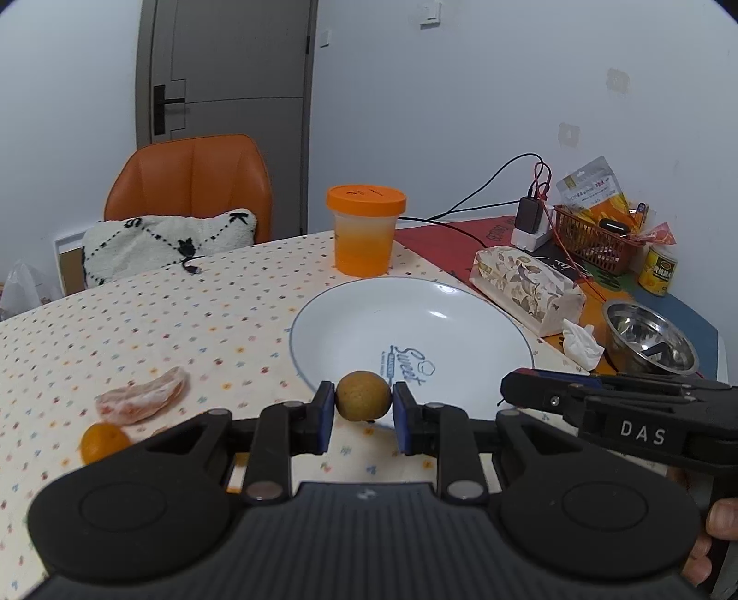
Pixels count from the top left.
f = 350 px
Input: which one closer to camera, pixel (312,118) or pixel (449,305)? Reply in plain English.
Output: Looks like pixel (449,305).
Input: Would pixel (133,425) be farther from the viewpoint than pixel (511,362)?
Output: No
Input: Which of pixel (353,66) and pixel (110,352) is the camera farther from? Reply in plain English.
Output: It's pixel (353,66).
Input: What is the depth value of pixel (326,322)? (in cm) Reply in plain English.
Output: It's roughly 31.6 centimetres from the lens.
